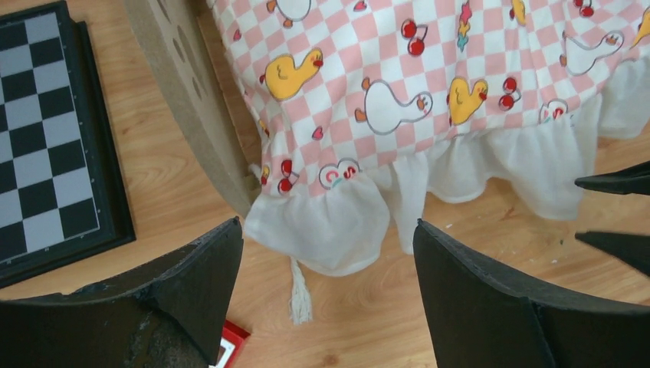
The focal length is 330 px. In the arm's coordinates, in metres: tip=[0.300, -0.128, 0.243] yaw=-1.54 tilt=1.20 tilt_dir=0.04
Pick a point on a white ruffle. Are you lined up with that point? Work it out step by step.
White ruffle: pixel (326, 229)
Where the gripper would land if lowered straight down: (328, 258)
Gap right in the image ≈ -0.002 m
Gap up in the image ≈ 0.021 m
Image right, in the arm's axes = (cos(yaw), sin(yaw)) = (cos(-1.54), sin(-1.54)) = (0.031, -1.000)
Image up, in the arm's axes = (-sin(yaw), cos(yaw)) = (1.000, 0.031)
Move = gap right × image right + gap up × image up = -0.002 × (0.031, -1.000) + 0.021 × (1.000, 0.031) = (0.021, 0.003) m
New position = tip + move = (0.300, -0.128) + (0.021, 0.003) = (0.321, -0.125) m
Length of the move = √(0.021² + 0.003²) = 0.021 m
Lined up (within 0.02 m)? 0.021 ≥ 0.02, so no
